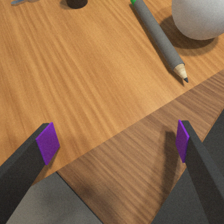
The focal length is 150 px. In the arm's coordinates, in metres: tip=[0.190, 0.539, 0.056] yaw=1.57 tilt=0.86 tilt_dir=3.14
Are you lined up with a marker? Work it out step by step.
Marker: at (159, 37)
Going straight down, the gripper lands at: (117, 136)
Offset right in the image ≈ 0.042 m
Offset up in the image ≈ 0.099 m
Image right, in the arm's axes = (cos(yaw), sin(yaw)) = (cos(1.57), sin(1.57)) = (0.001, 1.000)
Image up, in the arm's axes = (-sin(yaw), cos(yaw)) = (-1.000, 0.001)
Move = offset right × image right + offset up × image up = 0.042 × (0.001, 1.000) + 0.099 × (-1.000, 0.001) = (-0.099, 0.042) m
Goal = tip + move = (0.190, 0.539) + (-0.099, 0.042) = (0.091, 0.581) m
Length of the move = √((-0.099)² + 0.042²) = 0.108 m
Lined up (within 0.02 m)? 0.108 ≥ 0.02, so no
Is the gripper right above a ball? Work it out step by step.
Ball: at (208, 9)
Going straight down, the gripper lands at: (117, 136)
Offset right in the image ≈ 0.076 m
Offset up in the image ≈ 0.090 m
Image right, in the arm's axes = (cos(yaw), sin(yaw)) = (cos(1.57), sin(1.57)) = (0.001, 1.000)
Image up, in the arm's axes = (-sin(yaw), cos(yaw)) = (-1.000, 0.001)
Move = offset right × image right + offset up × image up = 0.076 × (0.001, 1.000) + 0.090 × (-1.000, 0.001) = (-0.090, 0.076) m
Goal = tip + move = (0.190, 0.539) + (-0.090, 0.076) = (0.100, 0.615) m
Length of the move = √((-0.090)² + 0.076²) = 0.118 m
Lined up (within 0.02 m)? 0.118 ≥ 0.02, so no
